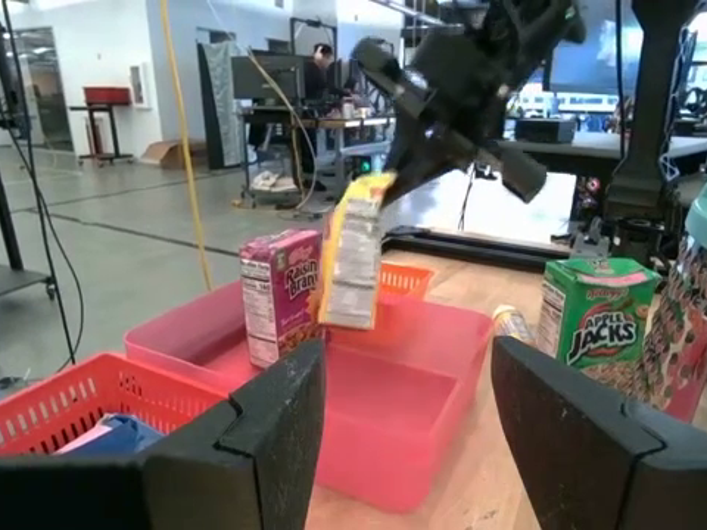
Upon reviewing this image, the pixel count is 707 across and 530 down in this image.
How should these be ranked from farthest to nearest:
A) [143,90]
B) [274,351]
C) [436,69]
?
1. [143,90]
2. [274,351]
3. [436,69]

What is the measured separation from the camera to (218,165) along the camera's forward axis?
18.727ft

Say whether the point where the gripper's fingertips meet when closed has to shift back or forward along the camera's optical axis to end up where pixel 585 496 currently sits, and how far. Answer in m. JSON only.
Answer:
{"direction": "back", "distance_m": 0.041}

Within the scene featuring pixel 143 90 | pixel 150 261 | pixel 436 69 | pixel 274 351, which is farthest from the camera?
pixel 143 90

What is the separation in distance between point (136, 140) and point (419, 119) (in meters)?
6.23

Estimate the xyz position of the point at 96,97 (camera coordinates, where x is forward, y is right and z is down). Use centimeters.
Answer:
(567.2, -303.8, -197.6)

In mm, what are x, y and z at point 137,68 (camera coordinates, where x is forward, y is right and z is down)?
(5462, -2457, -2239)

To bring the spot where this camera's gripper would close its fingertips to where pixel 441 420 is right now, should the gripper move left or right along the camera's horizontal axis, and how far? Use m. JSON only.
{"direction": "right", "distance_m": 0.040}

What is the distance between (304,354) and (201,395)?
24.8cm

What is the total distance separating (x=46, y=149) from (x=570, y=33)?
7.31 metres

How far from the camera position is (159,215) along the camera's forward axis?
13.485 ft

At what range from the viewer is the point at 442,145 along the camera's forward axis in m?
0.35

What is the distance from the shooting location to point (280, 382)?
80 mm

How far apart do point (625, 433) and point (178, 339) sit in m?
0.40

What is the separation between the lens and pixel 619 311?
0.36 metres

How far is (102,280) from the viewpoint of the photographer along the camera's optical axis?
274.9 centimetres

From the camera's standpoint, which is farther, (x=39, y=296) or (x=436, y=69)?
(x=39, y=296)

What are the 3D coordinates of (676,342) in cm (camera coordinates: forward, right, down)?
(26.4, 18.3, 4.4)

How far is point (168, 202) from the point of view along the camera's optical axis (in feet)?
15.01

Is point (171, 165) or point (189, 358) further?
point (171, 165)

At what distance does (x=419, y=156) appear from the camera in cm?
36.6

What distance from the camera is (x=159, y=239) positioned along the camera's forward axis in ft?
11.45

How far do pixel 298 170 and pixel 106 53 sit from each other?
2995 millimetres

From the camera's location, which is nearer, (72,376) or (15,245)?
(72,376)

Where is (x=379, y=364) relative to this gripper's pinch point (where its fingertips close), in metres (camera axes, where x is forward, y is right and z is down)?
(0.347, 0.013, 0.075)

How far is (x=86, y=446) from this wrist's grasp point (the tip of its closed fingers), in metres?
0.13

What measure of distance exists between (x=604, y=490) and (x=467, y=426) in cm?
32.6
